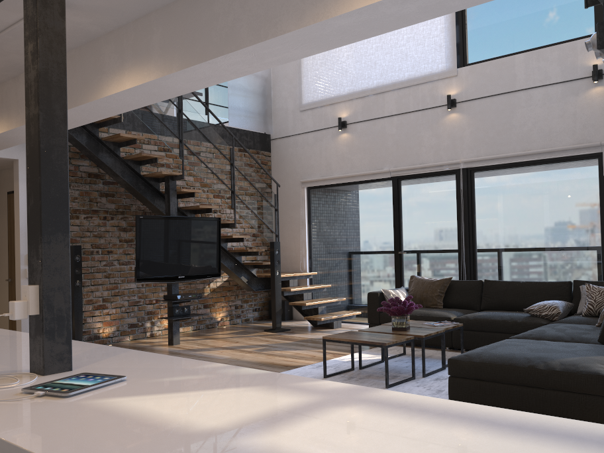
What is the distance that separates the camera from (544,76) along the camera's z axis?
663 centimetres

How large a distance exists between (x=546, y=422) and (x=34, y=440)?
1.10m

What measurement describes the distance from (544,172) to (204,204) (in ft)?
14.8

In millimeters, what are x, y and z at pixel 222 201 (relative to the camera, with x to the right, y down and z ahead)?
(-1169, -363, 8656)

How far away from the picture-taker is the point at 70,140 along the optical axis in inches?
257

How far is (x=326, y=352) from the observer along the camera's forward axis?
6.18m

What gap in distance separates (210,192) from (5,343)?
19.4ft

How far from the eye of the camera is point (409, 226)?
7864mm

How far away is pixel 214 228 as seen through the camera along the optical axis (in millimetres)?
7284

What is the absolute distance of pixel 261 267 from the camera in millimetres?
8273

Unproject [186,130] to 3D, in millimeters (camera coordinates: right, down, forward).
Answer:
(-1368, -1141, 7019)

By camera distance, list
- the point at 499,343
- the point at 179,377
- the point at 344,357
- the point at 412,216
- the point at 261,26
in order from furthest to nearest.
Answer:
the point at 412,216 → the point at 344,357 → the point at 499,343 → the point at 261,26 → the point at 179,377

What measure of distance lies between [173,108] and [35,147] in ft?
16.7

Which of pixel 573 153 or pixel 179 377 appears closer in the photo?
pixel 179 377

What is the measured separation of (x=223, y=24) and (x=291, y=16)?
20.9 inches

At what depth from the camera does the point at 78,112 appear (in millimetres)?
4709

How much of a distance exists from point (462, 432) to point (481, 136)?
638 cm

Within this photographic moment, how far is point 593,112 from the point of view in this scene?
6276 millimetres

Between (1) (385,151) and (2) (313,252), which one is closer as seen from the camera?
(1) (385,151)

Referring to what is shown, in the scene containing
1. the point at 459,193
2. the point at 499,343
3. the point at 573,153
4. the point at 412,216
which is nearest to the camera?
the point at 499,343

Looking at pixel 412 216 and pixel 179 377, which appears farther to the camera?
pixel 412 216

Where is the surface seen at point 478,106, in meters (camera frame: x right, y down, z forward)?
(2.16, -1.46, 7.15)

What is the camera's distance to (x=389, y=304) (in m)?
5.21
